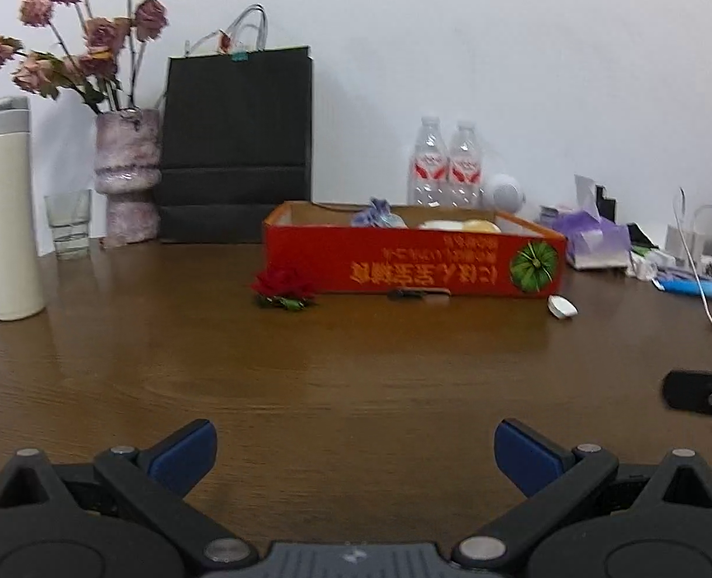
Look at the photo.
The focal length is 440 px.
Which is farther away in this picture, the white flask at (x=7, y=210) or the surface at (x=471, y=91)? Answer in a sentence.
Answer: My answer is the surface at (x=471, y=91).
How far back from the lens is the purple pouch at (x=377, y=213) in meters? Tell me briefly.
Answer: Around 0.523 meters.
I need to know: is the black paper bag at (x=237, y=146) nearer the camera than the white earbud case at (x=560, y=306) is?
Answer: No.
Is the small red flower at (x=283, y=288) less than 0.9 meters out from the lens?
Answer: Yes.
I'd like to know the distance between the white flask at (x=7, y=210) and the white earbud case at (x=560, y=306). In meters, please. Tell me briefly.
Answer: About 0.551 meters, straight-line.
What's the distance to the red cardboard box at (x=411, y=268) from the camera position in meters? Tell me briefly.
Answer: Roughly 0.439 meters.
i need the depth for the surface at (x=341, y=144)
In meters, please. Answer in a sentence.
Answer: The surface at (x=341, y=144) sits about 0.768 meters away.
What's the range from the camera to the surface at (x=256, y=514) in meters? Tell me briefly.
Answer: About 0.161 meters from the camera.
